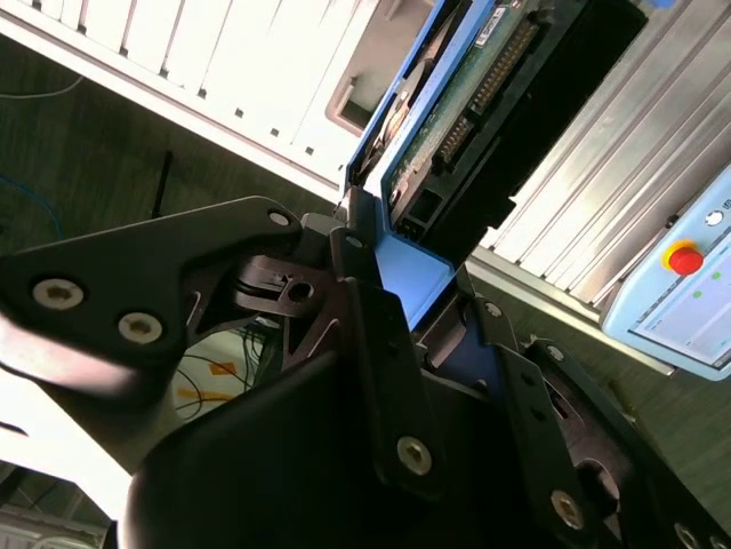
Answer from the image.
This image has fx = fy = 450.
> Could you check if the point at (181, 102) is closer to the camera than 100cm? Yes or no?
Yes
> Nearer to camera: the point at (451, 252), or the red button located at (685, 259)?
point at (451, 252)
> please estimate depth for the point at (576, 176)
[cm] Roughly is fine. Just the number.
49
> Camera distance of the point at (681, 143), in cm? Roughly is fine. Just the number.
47
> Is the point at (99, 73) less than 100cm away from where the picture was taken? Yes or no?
Yes
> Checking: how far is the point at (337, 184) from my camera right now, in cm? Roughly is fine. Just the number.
50
